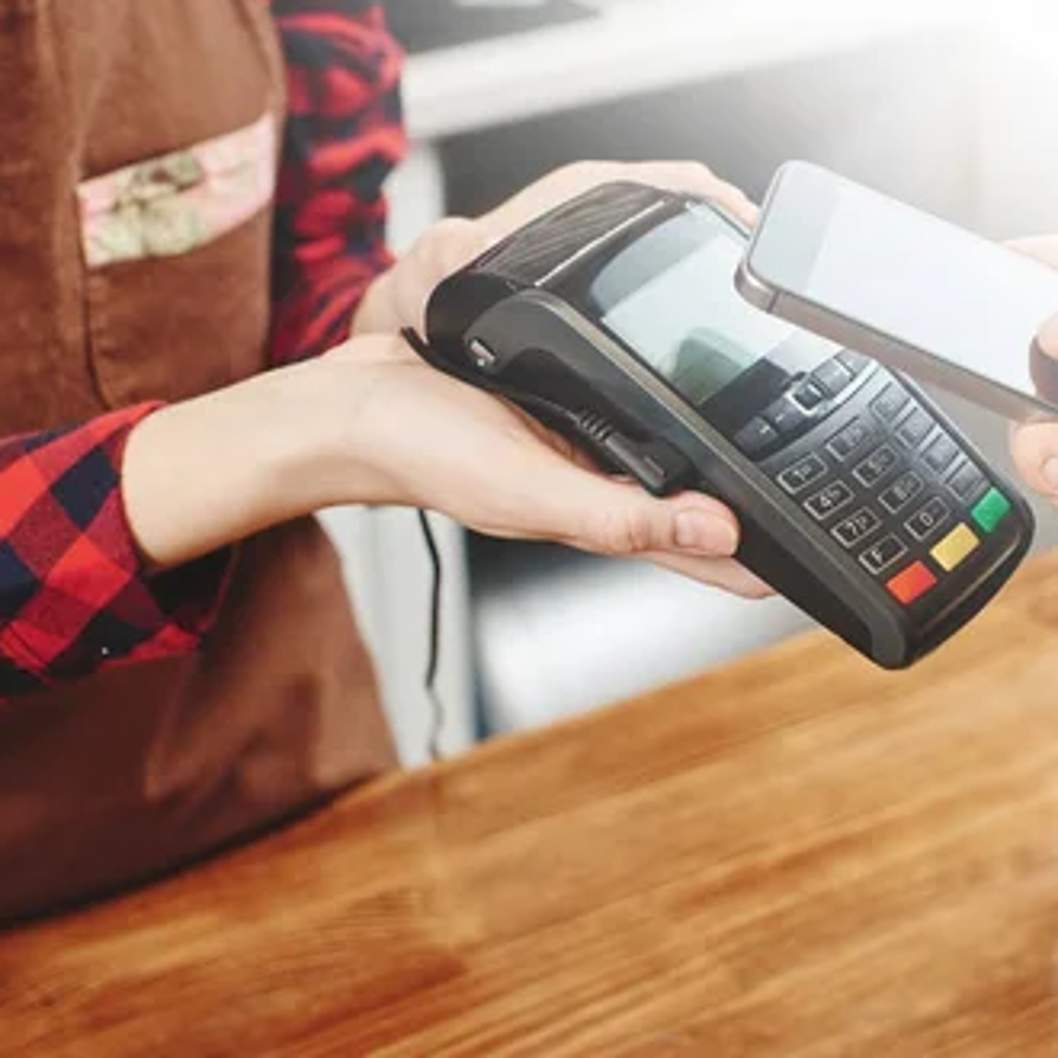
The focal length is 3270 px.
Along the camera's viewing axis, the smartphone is 38 inches out.
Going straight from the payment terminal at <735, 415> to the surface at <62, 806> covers 12 inches.
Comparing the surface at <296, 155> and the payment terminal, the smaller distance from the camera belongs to the payment terminal.
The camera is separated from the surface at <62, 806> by 43 inches.
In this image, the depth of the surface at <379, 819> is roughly 44 inches.
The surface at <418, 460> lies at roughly 38 inches from the camera.
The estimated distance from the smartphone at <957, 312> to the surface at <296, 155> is 13 inches.
